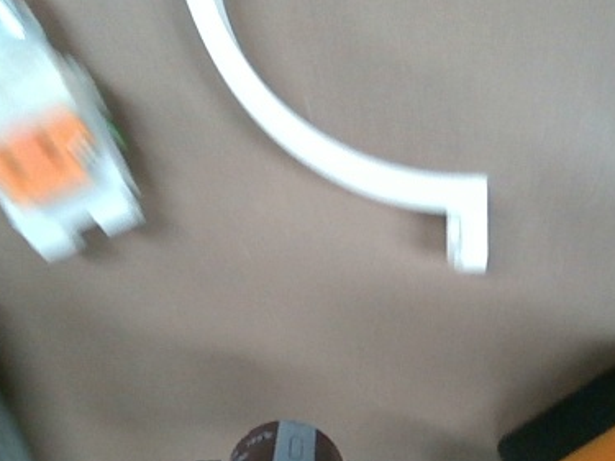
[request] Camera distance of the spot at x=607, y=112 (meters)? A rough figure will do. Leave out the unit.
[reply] 0.20
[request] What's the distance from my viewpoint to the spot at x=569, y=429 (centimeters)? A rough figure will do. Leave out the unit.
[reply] 20
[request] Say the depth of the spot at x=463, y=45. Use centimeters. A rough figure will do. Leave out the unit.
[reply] 20
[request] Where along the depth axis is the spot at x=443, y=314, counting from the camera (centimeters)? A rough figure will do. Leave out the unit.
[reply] 21
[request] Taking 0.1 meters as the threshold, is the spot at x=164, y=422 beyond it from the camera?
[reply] Yes
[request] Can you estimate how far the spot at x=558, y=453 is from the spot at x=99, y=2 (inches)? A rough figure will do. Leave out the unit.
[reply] 8
